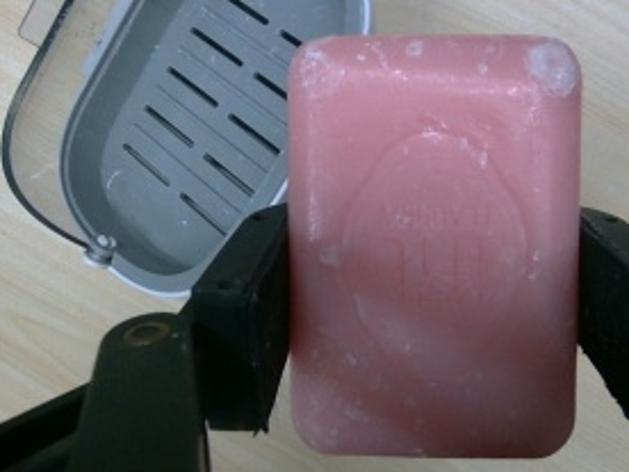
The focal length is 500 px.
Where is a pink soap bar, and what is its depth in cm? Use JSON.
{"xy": [436, 117], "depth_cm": 7.8}
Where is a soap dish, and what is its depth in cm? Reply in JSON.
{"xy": [144, 144], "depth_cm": 17.8}
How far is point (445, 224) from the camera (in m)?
0.08
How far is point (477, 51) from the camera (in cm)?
7.9
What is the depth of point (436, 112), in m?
0.08
